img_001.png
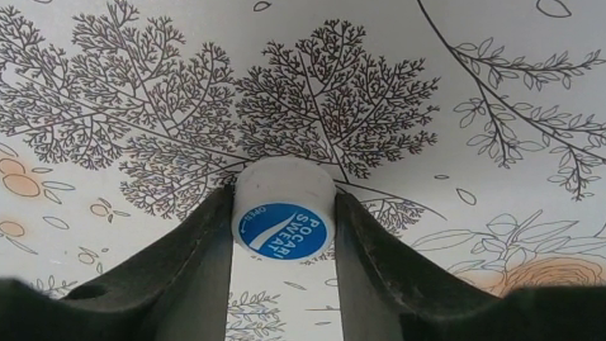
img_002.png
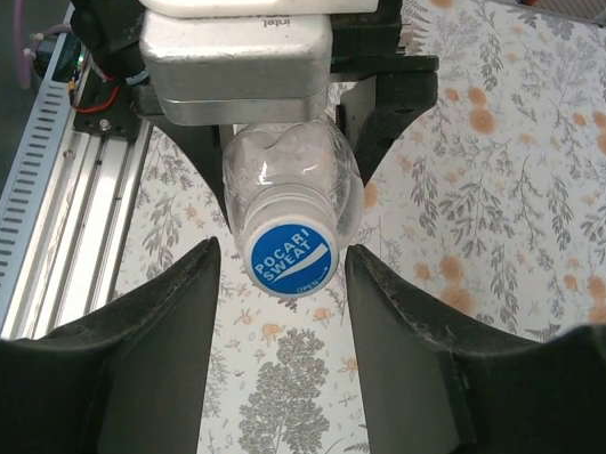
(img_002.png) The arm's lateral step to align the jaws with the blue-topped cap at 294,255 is 0.4cm right.
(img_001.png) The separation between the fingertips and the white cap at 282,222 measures 1.3cm.
